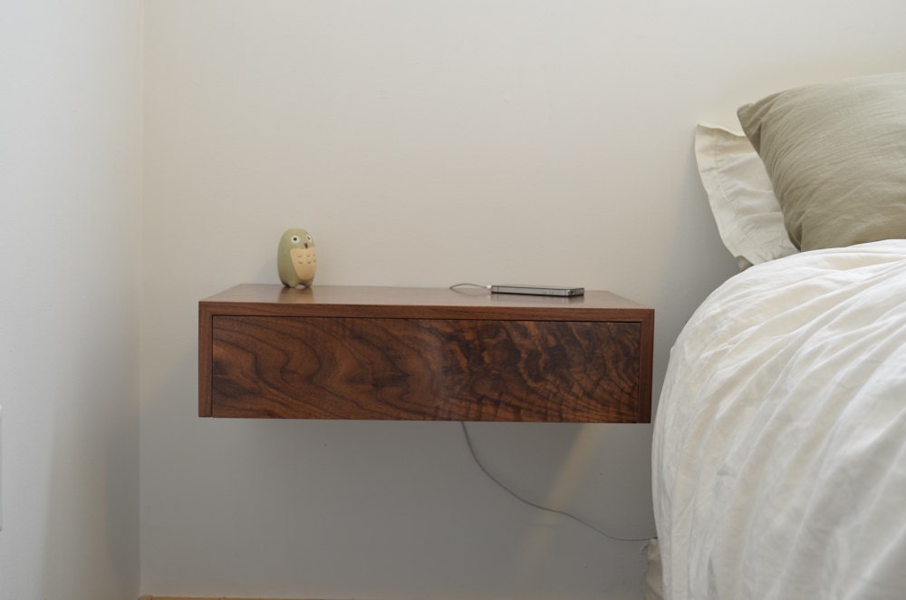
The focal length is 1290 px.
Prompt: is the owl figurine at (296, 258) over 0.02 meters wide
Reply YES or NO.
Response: YES

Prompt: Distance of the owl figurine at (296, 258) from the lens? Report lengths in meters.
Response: 1.62 meters

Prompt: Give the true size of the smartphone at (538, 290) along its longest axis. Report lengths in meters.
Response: 0.12 meters

